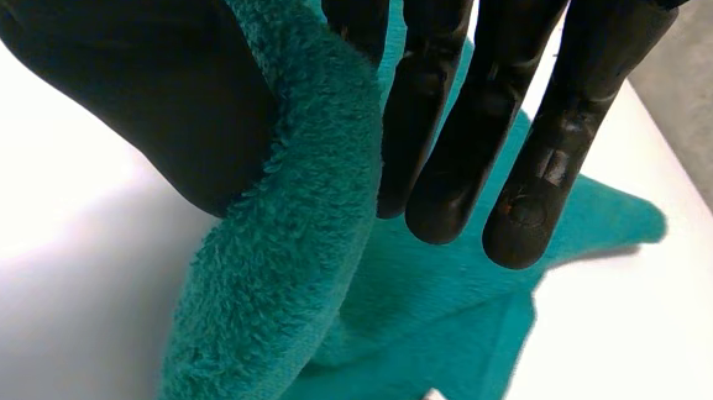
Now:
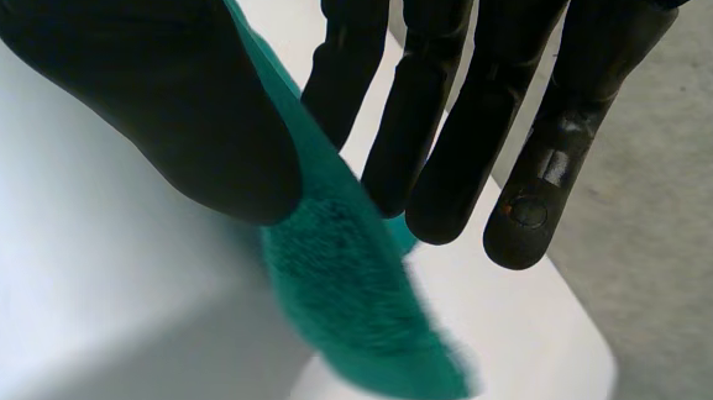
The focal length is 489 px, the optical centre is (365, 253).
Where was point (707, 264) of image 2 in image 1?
out of view
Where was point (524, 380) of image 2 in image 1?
out of view
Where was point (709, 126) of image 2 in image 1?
out of view
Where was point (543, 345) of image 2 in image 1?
out of view
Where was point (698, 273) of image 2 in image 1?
out of view
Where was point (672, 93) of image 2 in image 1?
out of view
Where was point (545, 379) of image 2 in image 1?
out of view
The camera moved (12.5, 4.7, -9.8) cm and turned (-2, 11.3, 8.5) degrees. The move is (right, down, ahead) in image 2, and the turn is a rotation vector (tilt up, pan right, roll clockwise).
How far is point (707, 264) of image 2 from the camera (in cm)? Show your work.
Same point in image 1: out of view, so can't triangulate
Depth: about 63.0 cm
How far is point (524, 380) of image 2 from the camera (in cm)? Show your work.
Same point in image 1: out of view, so can't triangulate
Depth: about 54.2 cm
